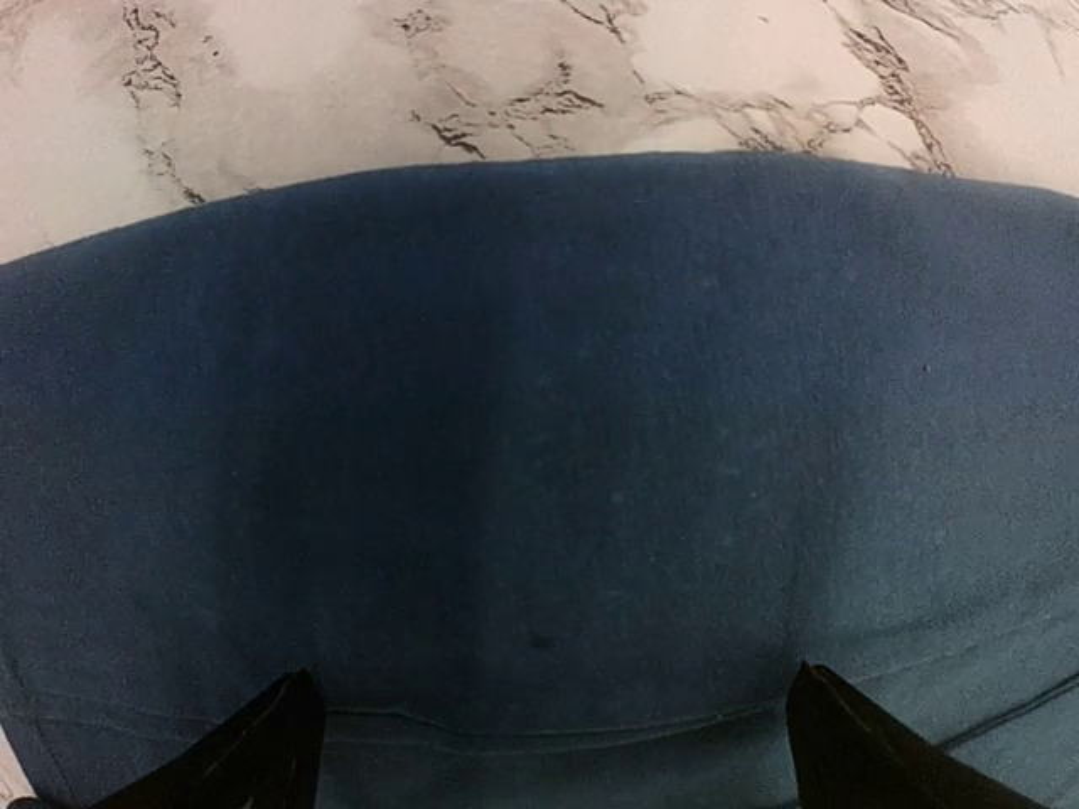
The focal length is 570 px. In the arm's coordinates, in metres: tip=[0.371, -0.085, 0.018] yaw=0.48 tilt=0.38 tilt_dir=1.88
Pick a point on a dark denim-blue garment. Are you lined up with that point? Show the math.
Dark denim-blue garment: pixel (536, 454)
Going straight down, the gripper lands at: (553, 694)
Offset right in the picture ≈ -0.002 m
Offset up in the picture ≈ 0.046 m
Picture right, in the arm's axes = (cos(yaw), sin(yaw)) = (cos(0.48), sin(0.48)) = (0.887, 0.462)
Picture up, in the arm's axes = (-sin(yaw), cos(yaw)) = (-0.462, 0.887)
Move = offset right × picture right + offset up × picture up = -0.002 × (0.887, 0.462) + 0.046 × (-0.462, 0.887) = (-0.023, 0.040) m
Goal = tip + move = (0.371, -0.085) + (-0.023, 0.040) = (0.348, -0.045) m
Length of the move = √((-0.023)² + 0.040²) = 0.046 m
Lined up (within 0.02 m)? 0.046 ≥ 0.02, so no
